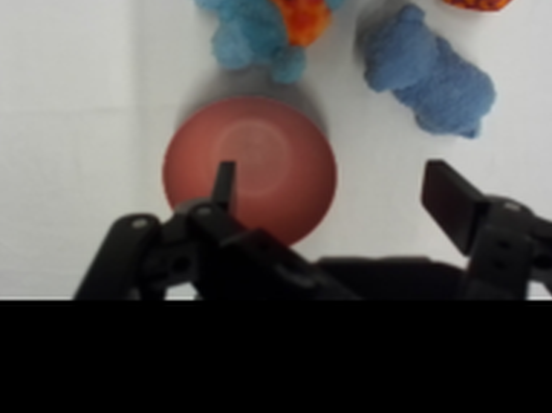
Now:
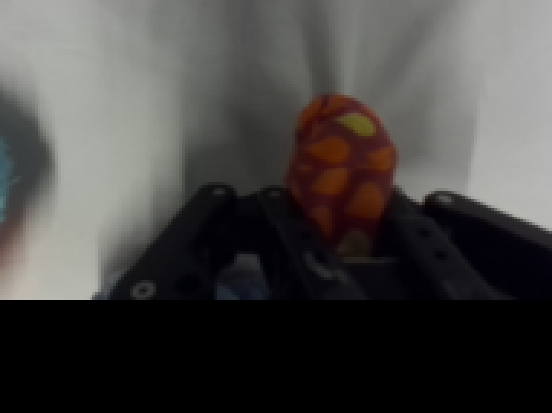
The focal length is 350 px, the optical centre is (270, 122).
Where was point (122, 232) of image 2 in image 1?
[366, 13]
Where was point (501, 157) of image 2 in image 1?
out of view
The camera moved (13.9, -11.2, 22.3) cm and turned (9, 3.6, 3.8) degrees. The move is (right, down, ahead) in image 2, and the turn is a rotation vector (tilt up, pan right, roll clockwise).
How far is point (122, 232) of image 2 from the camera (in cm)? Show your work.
In image 1: (366, 13)
Lens distortion: small
Corrected for the turn = (366, 13) rotated by (-9, -3.6, -3.8) degrees = (334, 67)
Parallax in x = 334 - 122 = 212 px
Pixels from centre = 334 - 270 = 64 px
Depth = (focal length × move right - pixels from centre × move ahead) / parallax = (350 × 13.9 - 64 × 22.3) / 212 = (4865 - 1427.2) / 212 = 3437.8 / 212 = 16.2 cm
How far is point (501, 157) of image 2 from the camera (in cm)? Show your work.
In image 1: out of view, so can't triangulate
Depth ≈ 16.9 cm
